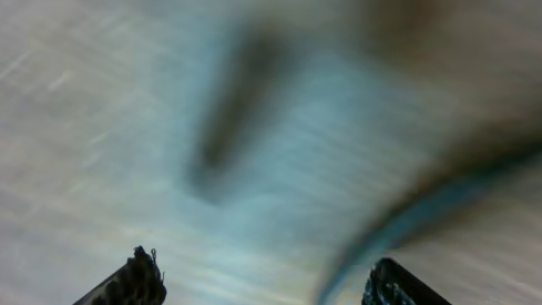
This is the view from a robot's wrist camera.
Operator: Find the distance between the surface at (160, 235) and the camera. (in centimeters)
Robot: It's 12.9 centimeters away.
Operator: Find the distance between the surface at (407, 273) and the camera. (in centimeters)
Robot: It's 8.1 centimeters away.
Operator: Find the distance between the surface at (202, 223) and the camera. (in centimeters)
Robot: It's 11.8 centimeters away.
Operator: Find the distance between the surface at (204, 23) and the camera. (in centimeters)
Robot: It's 7.1 centimeters away.
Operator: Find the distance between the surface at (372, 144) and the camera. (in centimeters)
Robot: It's 8.1 centimeters away.
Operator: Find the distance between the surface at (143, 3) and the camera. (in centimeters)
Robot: It's 7.2 centimeters away.
